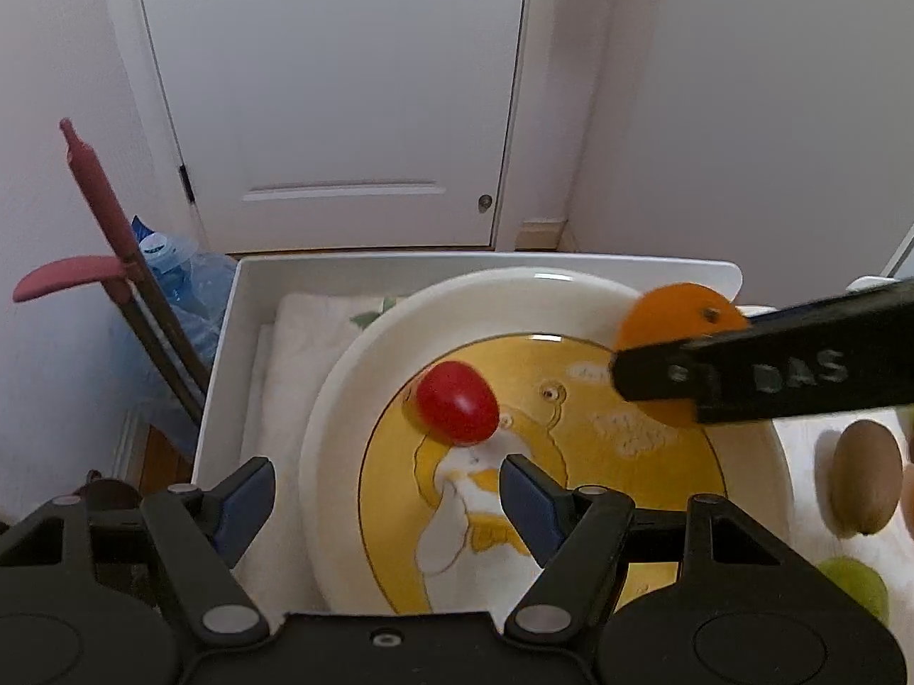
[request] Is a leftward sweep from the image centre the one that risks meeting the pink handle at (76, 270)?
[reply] yes
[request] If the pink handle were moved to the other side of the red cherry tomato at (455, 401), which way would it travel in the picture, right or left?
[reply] right
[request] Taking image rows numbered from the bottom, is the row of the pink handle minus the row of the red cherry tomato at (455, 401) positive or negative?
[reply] positive
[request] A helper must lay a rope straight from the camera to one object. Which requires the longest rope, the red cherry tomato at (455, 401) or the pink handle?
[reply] the pink handle
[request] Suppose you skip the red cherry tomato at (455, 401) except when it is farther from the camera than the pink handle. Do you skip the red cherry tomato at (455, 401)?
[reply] yes
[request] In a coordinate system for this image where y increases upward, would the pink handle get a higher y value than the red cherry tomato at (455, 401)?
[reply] yes
